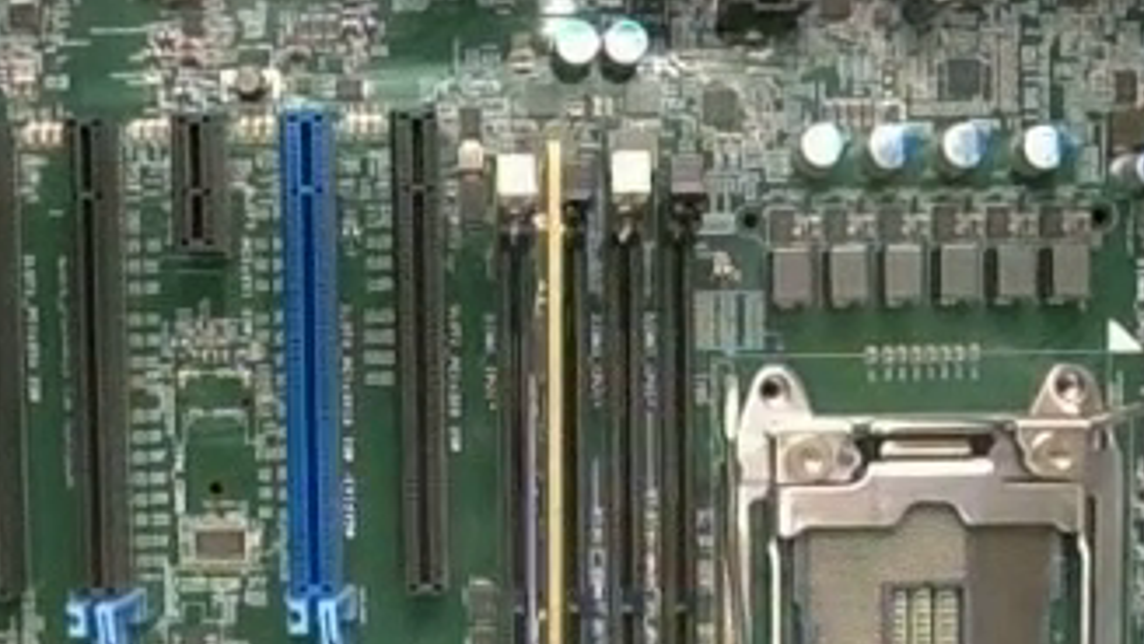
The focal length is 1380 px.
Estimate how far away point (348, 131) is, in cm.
26.3
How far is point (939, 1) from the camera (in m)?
0.250
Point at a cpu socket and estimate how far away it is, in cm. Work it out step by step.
Pixel: (925, 596)
Endpoints: (721, 632), (1120, 627)
Span in the image = √((1120 − 721)² + (632 − 627)²) = 399 px
Physical span ≈ 7.7 cm
Distance from the camera = focal length × physical span / span in the image = 1380 × 7.7 / 399 = 26.6 cm
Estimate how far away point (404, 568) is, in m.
0.264
